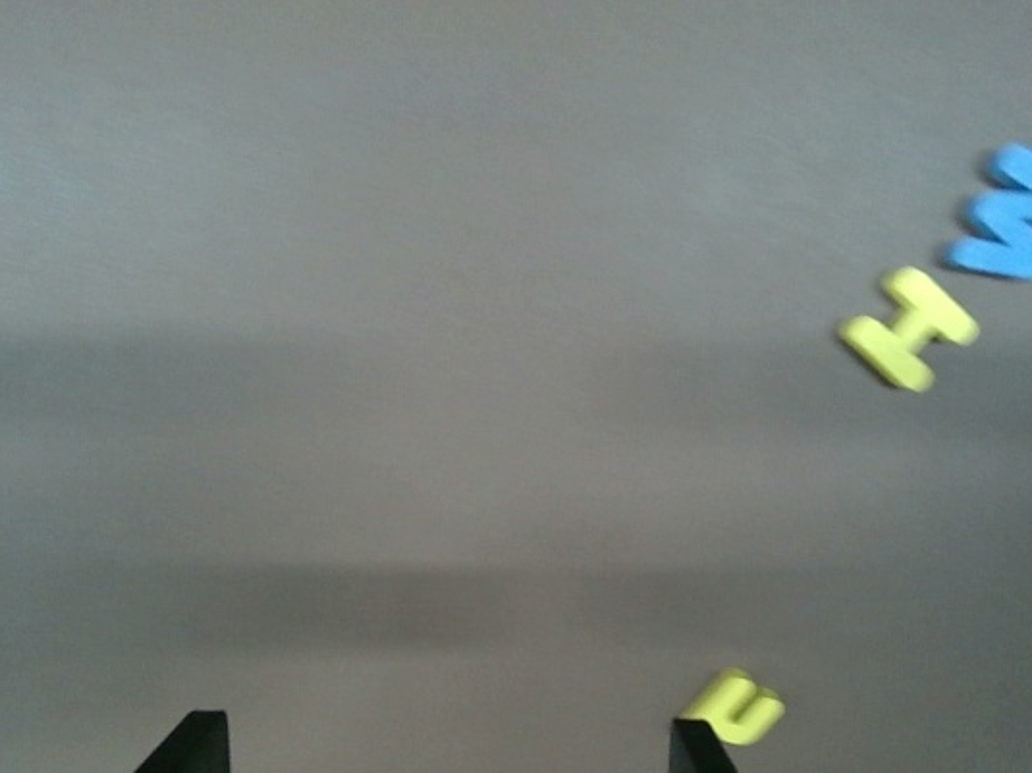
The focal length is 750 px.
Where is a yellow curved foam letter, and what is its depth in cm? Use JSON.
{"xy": [737, 708], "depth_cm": 28.3}
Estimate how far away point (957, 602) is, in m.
0.277
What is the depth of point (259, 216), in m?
0.242
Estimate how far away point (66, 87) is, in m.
0.232
